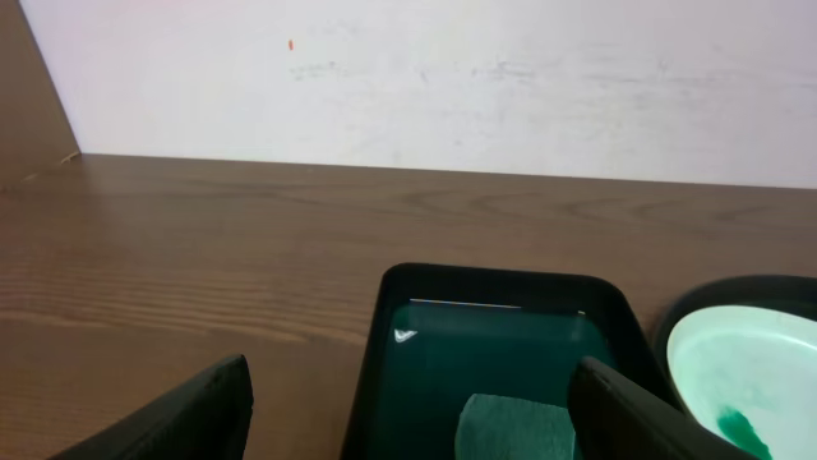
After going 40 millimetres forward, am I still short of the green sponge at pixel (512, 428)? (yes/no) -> yes
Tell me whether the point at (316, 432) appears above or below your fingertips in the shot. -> below
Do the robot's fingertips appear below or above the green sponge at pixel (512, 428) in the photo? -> above
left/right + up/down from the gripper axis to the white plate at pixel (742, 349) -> right: 24.9 centimetres / down: 14.4 centimetres
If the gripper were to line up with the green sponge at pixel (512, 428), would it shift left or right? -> right
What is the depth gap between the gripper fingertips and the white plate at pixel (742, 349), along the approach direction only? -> about 16.8 centimetres
